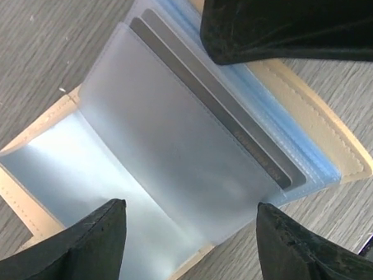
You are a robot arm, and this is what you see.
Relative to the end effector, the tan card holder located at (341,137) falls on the right.
